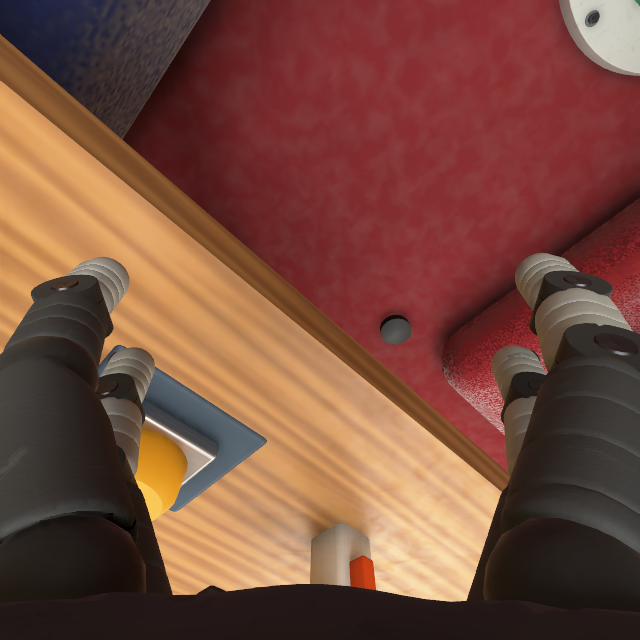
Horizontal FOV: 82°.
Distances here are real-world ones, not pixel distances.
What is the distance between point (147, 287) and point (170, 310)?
2.2cm

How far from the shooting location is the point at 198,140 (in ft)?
2.814

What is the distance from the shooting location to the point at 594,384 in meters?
0.062

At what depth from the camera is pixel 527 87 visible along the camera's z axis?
0.799 metres

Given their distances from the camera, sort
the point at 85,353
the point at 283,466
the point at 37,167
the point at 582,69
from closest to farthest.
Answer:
1. the point at 85,353
2. the point at 37,167
3. the point at 283,466
4. the point at 582,69

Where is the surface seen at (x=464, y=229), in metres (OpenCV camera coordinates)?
(0.373, -0.234, 0.954)

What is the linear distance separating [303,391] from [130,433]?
0.642 feet

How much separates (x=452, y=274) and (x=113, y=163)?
3.057 feet

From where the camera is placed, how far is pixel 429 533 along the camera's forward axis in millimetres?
395

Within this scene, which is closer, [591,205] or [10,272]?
[10,272]

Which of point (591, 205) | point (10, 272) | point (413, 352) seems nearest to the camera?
point (10, 272)

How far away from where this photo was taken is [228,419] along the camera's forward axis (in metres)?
0.312

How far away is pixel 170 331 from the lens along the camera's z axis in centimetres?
27.1

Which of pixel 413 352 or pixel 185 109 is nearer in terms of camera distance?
pixel 185 109

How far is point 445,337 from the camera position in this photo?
3.671ft

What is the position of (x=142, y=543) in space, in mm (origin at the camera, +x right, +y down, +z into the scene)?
(-38, 48, 79)

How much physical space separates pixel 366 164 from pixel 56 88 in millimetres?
738

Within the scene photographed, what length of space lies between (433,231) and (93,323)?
37.85 inches

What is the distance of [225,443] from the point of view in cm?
32.5

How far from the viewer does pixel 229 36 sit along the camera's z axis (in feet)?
2.495

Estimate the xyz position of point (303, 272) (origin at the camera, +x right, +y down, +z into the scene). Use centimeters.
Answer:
(-4.5, -13.1, 101.9)

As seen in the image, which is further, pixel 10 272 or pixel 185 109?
pixel 185 109

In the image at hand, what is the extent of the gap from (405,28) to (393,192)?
1.052ft
